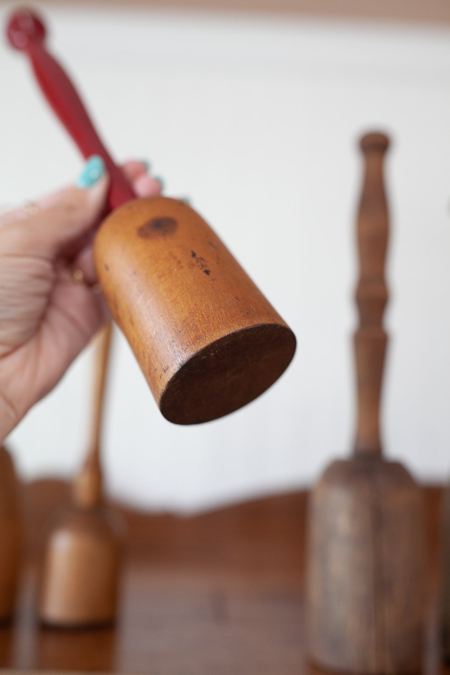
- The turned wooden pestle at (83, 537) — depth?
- 61.3 cm
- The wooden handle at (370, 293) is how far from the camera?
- 59.6 cm
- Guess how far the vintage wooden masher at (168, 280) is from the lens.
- 42.0 cm
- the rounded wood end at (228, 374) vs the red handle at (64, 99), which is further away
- the red handle
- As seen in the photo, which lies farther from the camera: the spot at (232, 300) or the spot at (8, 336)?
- the spot at (8, 336)
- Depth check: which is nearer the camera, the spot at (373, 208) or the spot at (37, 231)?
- the spot at (37, 231)
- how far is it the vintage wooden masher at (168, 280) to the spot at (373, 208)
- 23.1 cm
